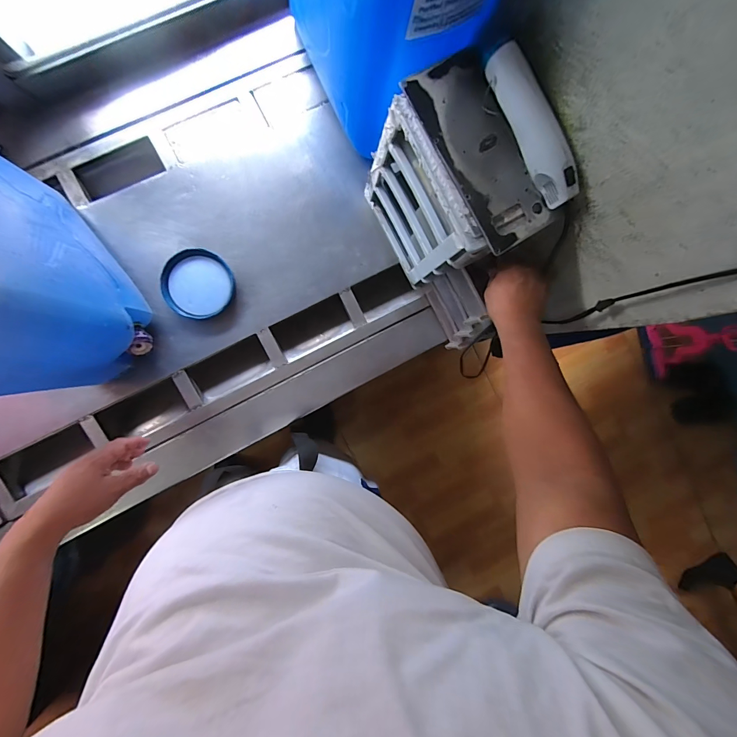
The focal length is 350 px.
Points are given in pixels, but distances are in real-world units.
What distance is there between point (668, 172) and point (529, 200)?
14.5 centimetres

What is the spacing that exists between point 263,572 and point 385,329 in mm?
498

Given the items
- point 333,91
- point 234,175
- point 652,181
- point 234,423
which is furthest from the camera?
point 234,423

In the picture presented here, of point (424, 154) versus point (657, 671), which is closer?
point (657, 671)

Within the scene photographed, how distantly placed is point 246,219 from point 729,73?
0.65 meters

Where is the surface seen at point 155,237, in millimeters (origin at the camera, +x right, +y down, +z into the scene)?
(-390, -240, 640)

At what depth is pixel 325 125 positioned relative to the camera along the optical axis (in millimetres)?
689

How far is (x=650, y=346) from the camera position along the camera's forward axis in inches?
59.11

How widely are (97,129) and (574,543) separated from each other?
964 mm

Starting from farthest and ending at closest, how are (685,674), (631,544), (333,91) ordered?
(333,91), (631,544), (685,674)

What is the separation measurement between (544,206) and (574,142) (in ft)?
0.24

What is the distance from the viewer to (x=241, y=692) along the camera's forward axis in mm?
198

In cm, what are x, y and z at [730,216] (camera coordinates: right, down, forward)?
(33.3, -14.0, 32.2)

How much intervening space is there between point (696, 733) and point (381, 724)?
13.2 cm

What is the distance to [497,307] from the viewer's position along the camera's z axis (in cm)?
47.8

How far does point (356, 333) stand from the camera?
704 mm

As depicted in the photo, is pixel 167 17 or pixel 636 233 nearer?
pixel 636 233

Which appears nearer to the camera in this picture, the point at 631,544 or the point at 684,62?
the point at 631,544

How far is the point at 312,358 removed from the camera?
0.70 m

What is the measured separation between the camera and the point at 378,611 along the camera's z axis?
0.22m

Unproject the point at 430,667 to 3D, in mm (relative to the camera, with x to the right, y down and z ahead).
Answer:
(33, 157, 183)

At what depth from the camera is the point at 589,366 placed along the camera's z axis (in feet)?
5.28

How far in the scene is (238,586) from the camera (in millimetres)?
269
